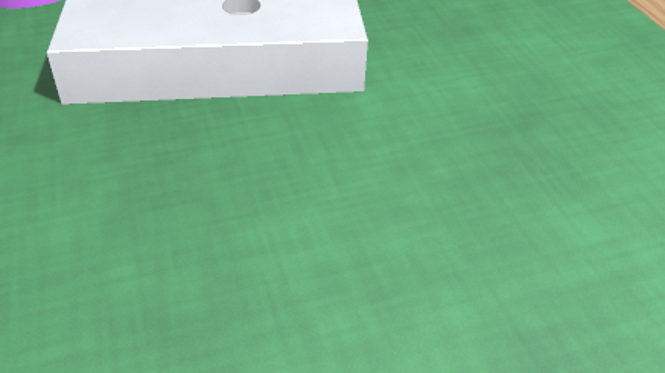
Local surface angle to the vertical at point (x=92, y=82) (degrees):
0
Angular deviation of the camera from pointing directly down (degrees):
45
